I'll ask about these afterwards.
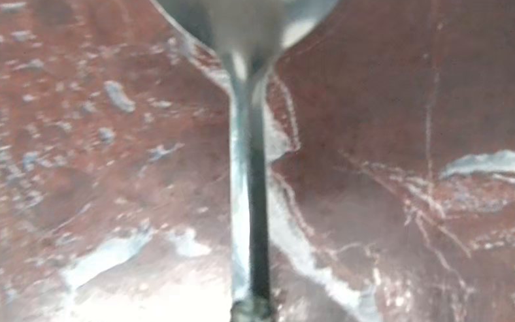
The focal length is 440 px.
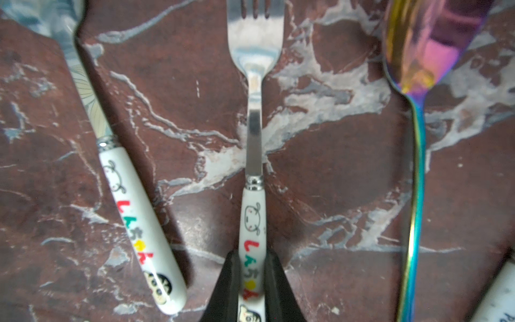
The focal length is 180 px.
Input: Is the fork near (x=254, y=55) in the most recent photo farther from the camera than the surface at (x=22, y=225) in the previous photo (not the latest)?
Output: no
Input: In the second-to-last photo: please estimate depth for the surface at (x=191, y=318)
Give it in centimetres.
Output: 14.4 centimetres
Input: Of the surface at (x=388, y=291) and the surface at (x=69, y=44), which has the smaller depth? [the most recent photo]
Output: the surface at (x=69, y=44)
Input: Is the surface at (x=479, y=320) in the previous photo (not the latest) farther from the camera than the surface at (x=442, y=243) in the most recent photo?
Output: yes
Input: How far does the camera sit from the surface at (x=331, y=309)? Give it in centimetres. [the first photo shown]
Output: 14.0 centimetres
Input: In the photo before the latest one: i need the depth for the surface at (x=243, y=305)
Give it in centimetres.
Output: 8.4 centimetres
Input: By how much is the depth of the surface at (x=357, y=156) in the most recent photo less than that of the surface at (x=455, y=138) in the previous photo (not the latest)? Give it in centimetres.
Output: 3.5 centimetres
